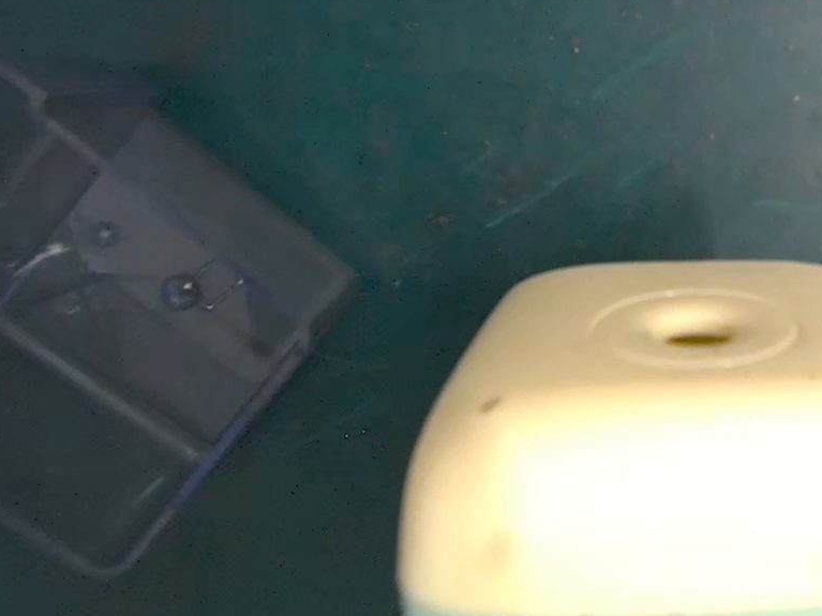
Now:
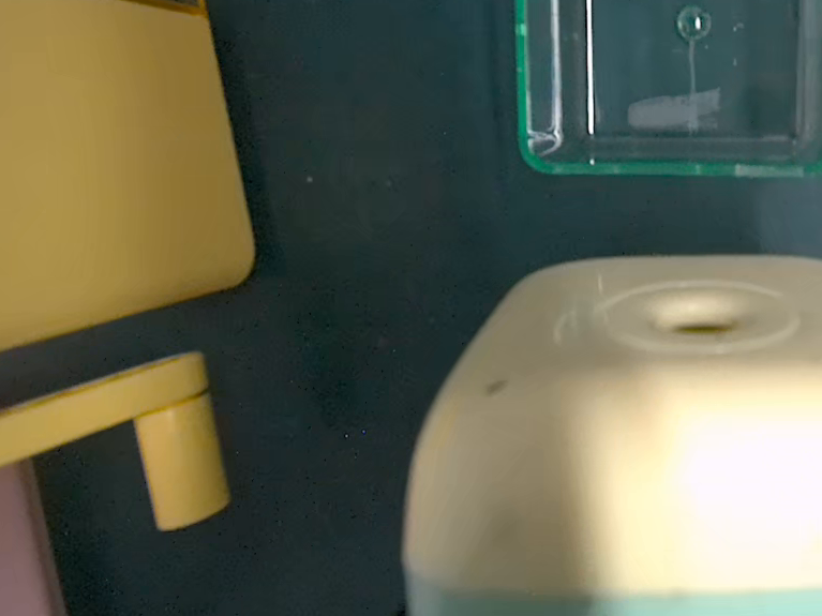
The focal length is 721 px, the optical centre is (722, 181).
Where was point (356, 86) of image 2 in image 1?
out of view
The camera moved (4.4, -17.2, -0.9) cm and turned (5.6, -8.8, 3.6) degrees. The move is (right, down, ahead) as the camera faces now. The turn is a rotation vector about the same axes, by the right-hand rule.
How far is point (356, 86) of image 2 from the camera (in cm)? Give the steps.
Match in image 1: out of view, so can't triangulate
Depth by eye ~ 14.2 cm
